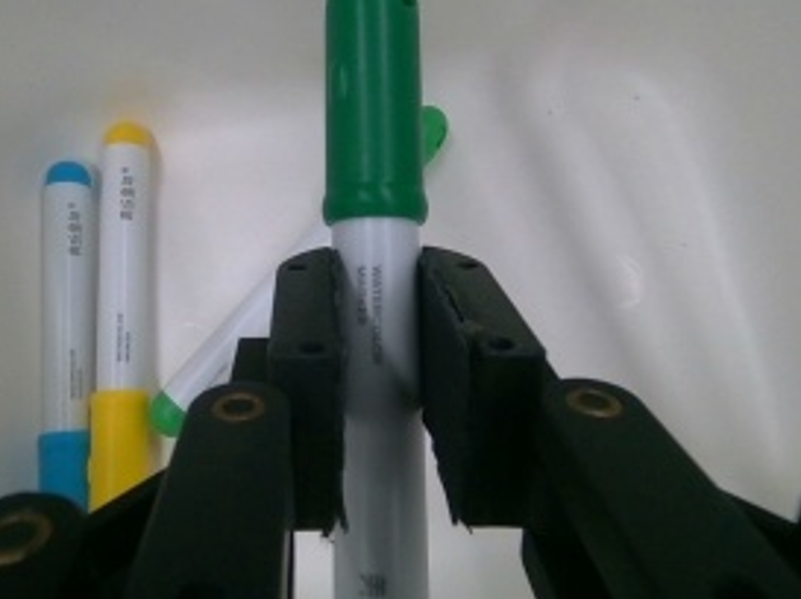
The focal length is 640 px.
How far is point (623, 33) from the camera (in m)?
0.204
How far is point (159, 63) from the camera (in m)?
0.192
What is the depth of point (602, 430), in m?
0.066
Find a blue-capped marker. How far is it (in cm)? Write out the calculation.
Pixel: (68, 245)
Edges: (46, 334), (93, 334)
Span in pixels = 93 − 46 = 47 px
Physical span ≈ 1.4 cm
Distance from the camera = focal length × physical span ÷ span in pixels = 640 × 1.4 ÷ 47 = 19.1 cm
